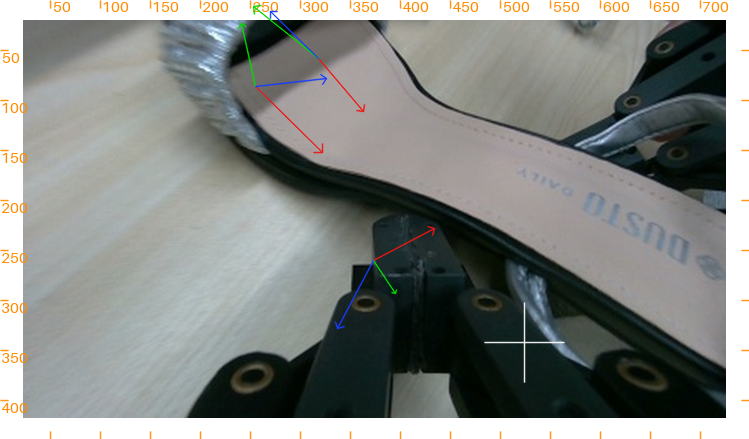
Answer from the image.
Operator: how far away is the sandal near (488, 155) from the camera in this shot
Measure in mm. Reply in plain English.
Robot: Close to 123 mm.
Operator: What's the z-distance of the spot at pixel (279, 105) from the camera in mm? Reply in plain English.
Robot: The spot at pixel (279, 105) sits about 144 mm away.
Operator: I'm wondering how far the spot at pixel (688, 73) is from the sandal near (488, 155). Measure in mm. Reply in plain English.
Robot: Roughly 71 mm in a straight line.
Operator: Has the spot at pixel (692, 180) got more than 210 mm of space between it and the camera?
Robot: no
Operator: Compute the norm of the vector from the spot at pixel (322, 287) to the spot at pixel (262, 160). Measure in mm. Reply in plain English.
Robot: Close to 53 mm.
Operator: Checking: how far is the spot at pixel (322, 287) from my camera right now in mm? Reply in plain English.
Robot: 118 mm, roughly.
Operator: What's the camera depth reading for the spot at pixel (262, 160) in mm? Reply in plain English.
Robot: The camera is 134 mm from the spot at pixel (262, 160).
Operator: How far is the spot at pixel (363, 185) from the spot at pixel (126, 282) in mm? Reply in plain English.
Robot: Just about 78 mm.
